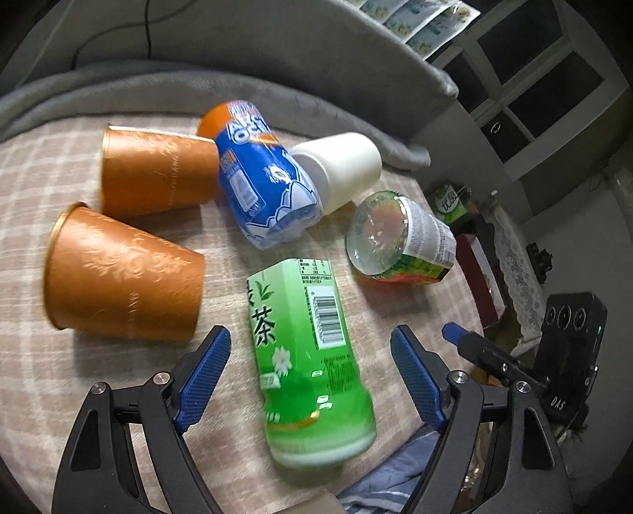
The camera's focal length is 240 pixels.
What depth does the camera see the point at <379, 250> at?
Maybe 211 millimeters.
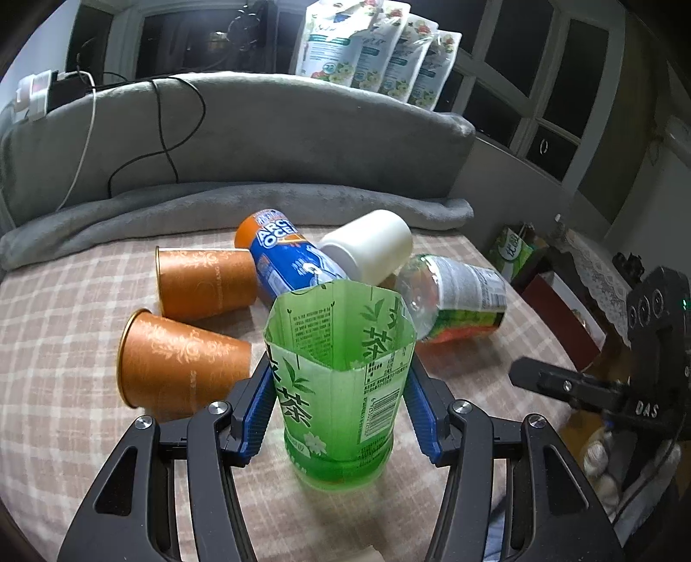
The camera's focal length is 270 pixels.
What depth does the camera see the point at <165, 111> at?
Maybe 210 millimeters.
